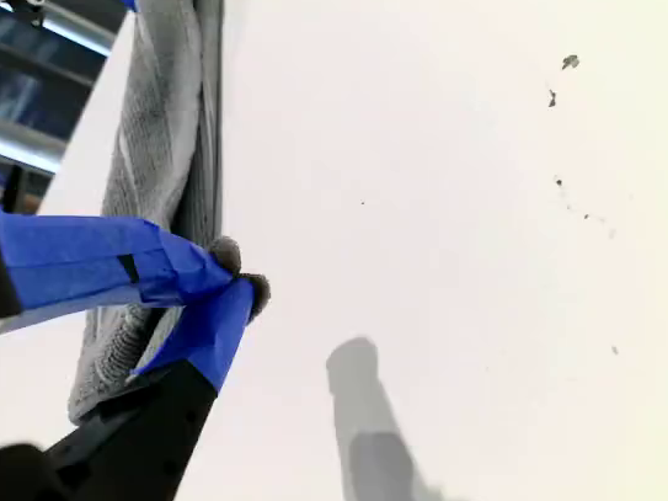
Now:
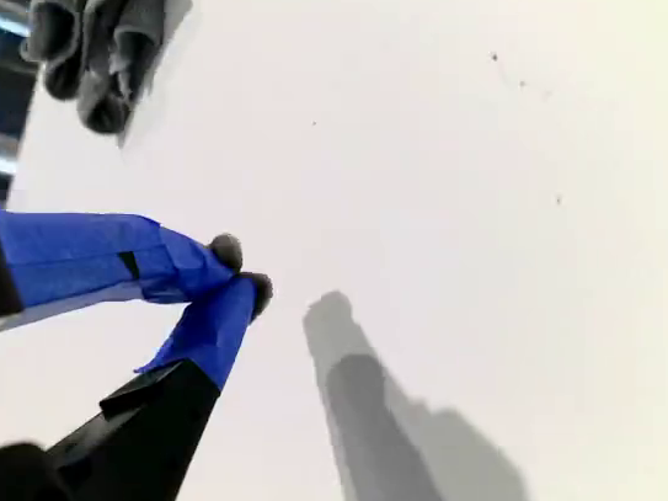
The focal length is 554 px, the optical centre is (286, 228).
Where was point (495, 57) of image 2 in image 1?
[558, 182]
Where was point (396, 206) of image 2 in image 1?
[437, 301]
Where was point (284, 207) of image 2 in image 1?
[321, 274]
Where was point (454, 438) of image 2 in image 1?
out of view
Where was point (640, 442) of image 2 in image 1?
out of view
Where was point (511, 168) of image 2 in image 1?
[559, 291]
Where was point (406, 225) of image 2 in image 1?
[445, 323]
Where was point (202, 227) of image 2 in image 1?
hidden
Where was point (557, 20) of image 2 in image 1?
[623, 157]
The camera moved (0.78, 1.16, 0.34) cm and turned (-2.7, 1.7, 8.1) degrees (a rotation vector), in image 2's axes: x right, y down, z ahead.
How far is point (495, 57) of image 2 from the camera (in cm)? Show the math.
Match in image 1: (558, 182)
Lens distortion: small
Corrected for the turn = (558, 182) rotated by (2.7, -1.7, -8.1) degrees = (529, 120)
Parallax in y = 120 - 57 = 63 px
Pixels from centre = 120 - 228 = -108 px
Depth = (focal length · move down - pixels from centre · move ahead) / parallax = (554 · 1.16 - (-108) · 0.34) / 63 = (642.64 - (-36.72)) / 63 = 679.36 / 63 = 10.8 cm
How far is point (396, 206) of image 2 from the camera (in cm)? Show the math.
Match in image 1: (437, 301)
Lens distortion: small
Corrected for the turn = (437, 301) rotated by (2.7, -1.7, -8.1) degrees = (426, 254)
Parallax in y = 254 - 206 = 48 px
Pixels from centre = 254 - 228 = 26 px
Depth = (focal length · move down - pixels from centre · move ahead) / parallax = (554 · 1.16 - 26 · 0.34) / 48 = (642.64 - 8.84) / 48 = 633.8 / 48 = 13.2 cm
